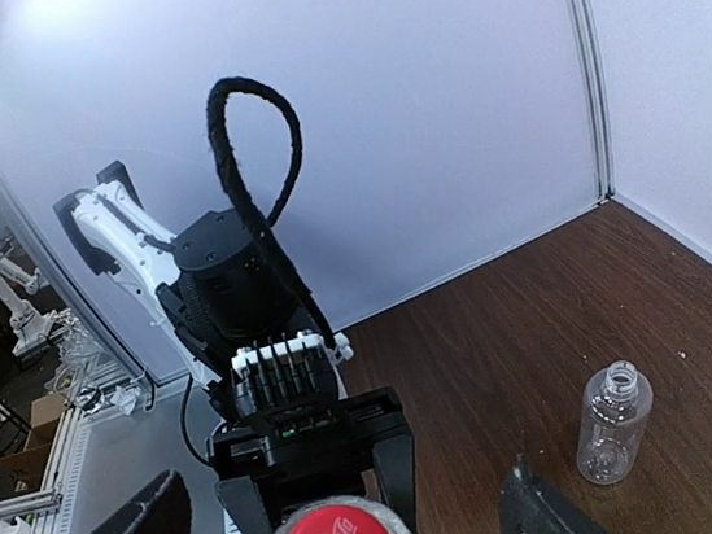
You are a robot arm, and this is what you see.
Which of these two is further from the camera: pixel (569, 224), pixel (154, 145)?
Pixel (569, 224).
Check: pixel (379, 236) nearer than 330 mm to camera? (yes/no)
No.
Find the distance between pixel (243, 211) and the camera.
137 mm.
